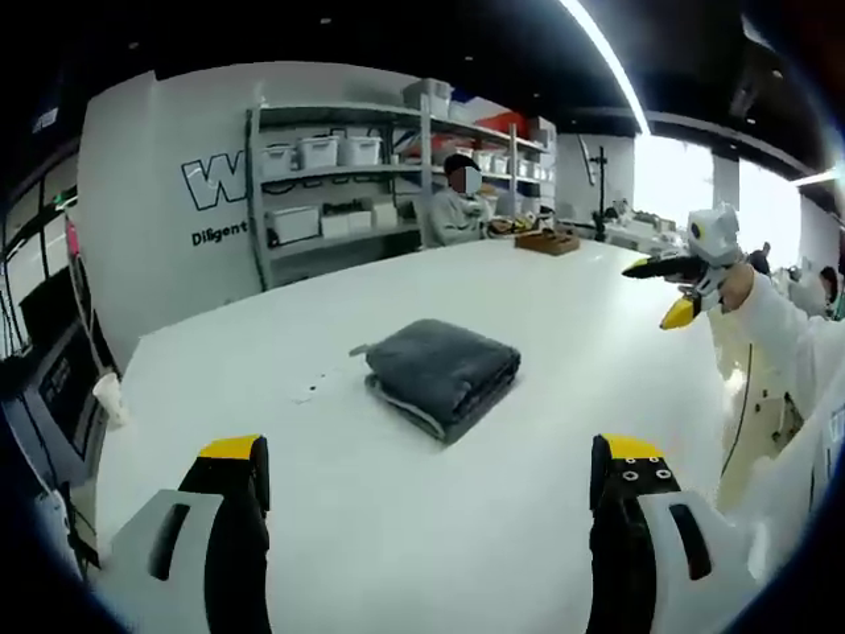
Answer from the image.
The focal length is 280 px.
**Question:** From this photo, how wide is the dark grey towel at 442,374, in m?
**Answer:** That'd be about 0.182m.

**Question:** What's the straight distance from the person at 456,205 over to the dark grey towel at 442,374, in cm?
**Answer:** Close to 151.9cm.

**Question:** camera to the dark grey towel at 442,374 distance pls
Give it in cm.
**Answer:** It's about 35.0cm away.

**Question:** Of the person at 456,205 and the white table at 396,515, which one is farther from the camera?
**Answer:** The person, it's more distant.

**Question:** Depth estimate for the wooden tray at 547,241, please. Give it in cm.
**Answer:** Estimated at 123.1cm.

